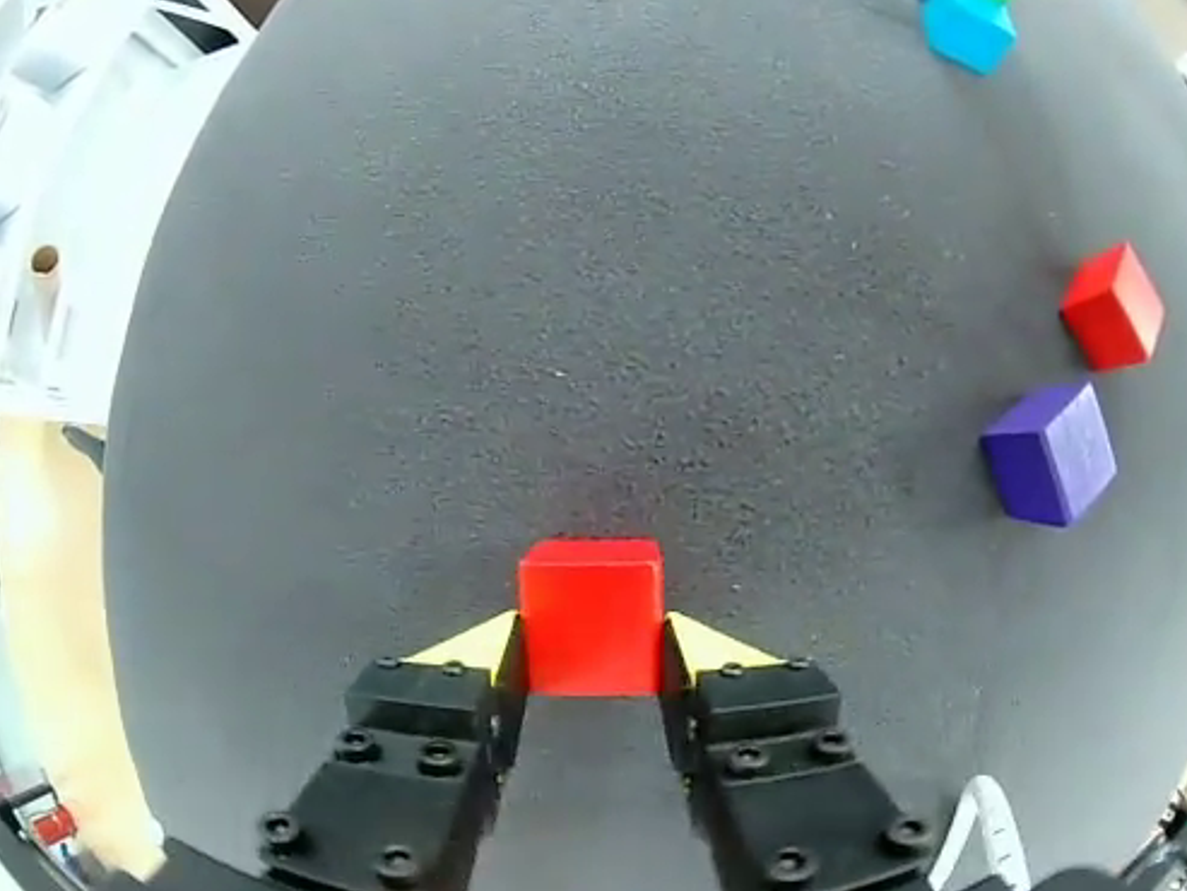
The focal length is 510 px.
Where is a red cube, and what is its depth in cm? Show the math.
Position in the image: (591, 615)
Edge pixels: (523, 618), (663, 618)
Size in pixels = 663 − 523 = 140 px
Actual size ≈ 2.8 cm
Depth = focal length × actual size ÷ size in pixels = 510 × 2.8 ÷ 140 = 10.2 cm
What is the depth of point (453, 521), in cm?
13.3
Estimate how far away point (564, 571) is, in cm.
9.7
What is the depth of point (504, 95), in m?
0.140
